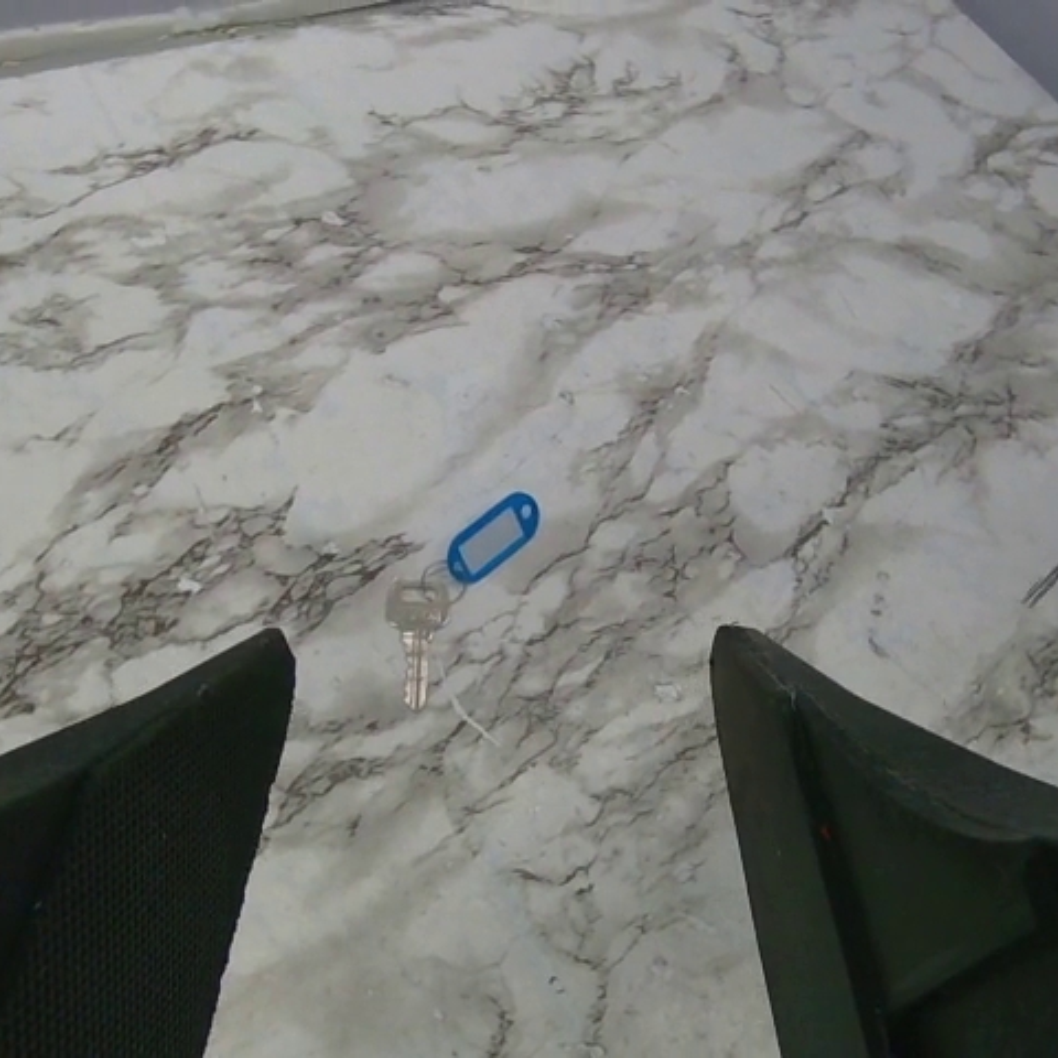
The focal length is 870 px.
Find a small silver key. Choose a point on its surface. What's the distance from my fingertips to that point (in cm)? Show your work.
Where the fingertips would meet: at (501, 648), depth ≈ 14.9 cm
Small silver key: at (415, 607), depth ≈ 34.5 cm
Ahead = object depth − fingertip depth = 34.5 − 14.9 = 19.6 cm
Right of the fingertips ≈ -4.4 cm
Down from the fingertips ≈ 0.8 cm
Total distance = √(ahead² + right² + down²) = √(19.6² + (-4.4)² + 0.8²) = 20.1 cm
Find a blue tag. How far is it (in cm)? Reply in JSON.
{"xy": [503, 530], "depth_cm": 36.0}
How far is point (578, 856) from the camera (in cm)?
31.2
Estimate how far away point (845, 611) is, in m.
0.379
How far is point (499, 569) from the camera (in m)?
0.358
